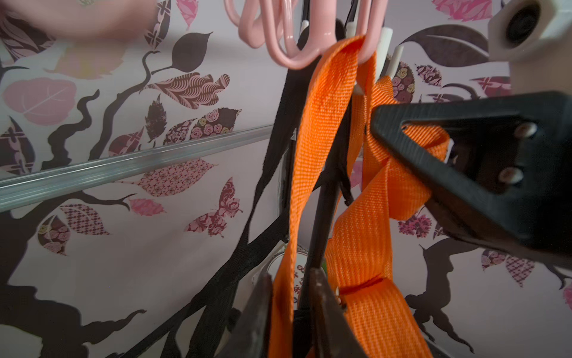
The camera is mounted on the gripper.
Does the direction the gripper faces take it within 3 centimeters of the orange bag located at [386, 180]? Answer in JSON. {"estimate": false}
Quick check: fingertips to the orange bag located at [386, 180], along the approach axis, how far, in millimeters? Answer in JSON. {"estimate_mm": 37}
